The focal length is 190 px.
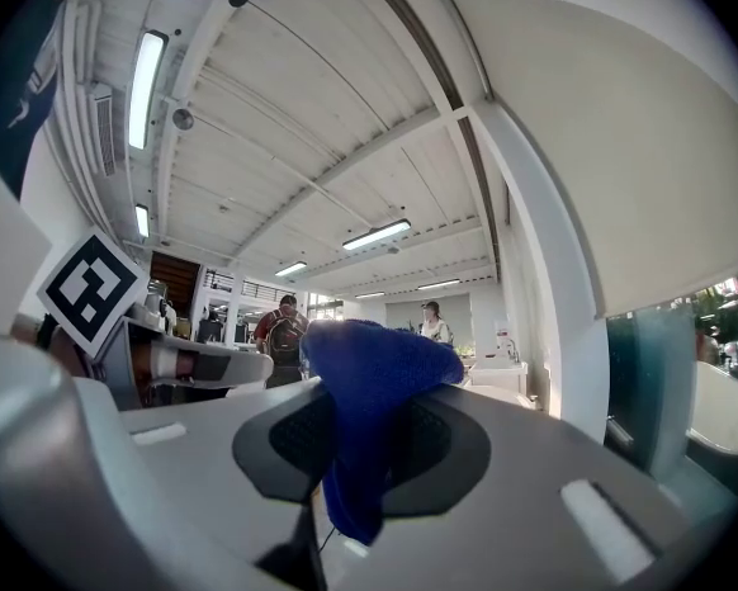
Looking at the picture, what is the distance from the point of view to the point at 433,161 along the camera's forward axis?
5.770 ft

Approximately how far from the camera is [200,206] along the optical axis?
2284 mm

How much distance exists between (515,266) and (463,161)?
1.44m

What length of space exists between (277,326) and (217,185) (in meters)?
2.17

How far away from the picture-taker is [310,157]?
5.696 feet

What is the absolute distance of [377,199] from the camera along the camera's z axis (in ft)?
7.91

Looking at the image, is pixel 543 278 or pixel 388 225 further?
pixel 388 225

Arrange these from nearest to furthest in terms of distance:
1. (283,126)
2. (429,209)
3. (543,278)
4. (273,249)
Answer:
1. (543,278)
2. (283,126)
3. (429,209)
4. (273,249)

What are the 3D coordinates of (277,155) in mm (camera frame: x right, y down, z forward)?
(-1010, -1510, 1658)

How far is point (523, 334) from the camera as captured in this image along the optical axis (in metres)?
1.88

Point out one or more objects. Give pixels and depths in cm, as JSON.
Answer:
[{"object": "cloth", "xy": [372, 367], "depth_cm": 8.2}]

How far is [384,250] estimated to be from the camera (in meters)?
3.68

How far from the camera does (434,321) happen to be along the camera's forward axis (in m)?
2.77

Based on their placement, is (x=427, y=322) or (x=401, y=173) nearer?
(x=401, y=173)

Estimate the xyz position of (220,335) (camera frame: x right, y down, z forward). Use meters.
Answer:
(-3.795, 1.072, 4.161)

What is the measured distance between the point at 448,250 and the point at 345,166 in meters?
2.91

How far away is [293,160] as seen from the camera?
1748 millimetres

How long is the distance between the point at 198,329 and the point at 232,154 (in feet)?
14.27
